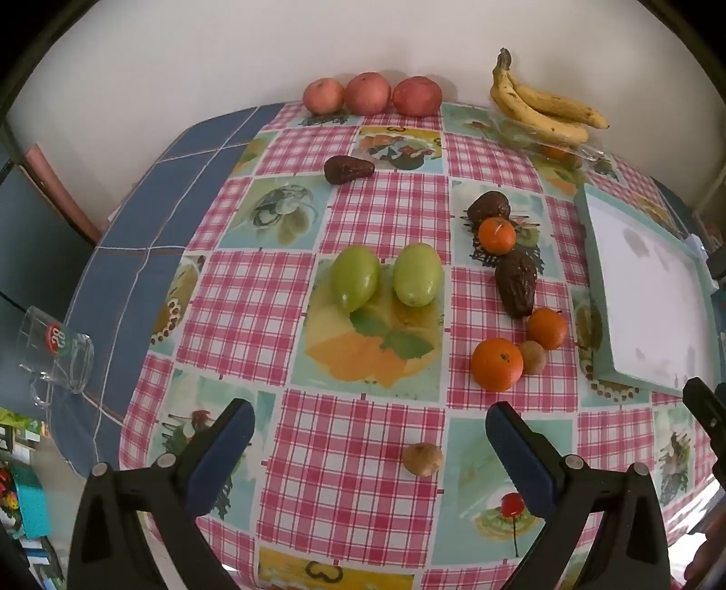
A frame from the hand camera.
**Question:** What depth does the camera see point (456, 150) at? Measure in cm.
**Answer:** Estimated at 30.4 centimetres.

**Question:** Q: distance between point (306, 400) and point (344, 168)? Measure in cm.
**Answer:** Straight line: 23.2 centimetres.

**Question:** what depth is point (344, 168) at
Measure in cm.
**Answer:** The camera is 26.5 centimetres from point (344, 168).

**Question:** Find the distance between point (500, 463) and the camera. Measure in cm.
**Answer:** I'd estimate 17.1 centimetres.

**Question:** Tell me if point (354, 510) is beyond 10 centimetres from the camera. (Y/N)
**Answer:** Y

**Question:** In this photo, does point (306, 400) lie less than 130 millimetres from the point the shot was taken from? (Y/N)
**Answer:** N

